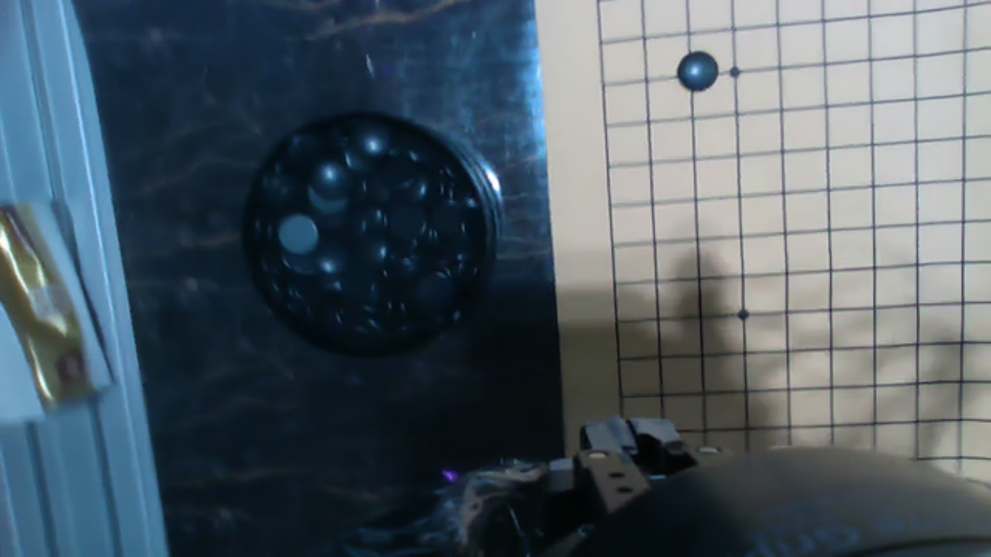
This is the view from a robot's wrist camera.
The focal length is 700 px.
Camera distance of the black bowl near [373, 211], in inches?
14.4
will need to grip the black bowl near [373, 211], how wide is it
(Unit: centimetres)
12.9
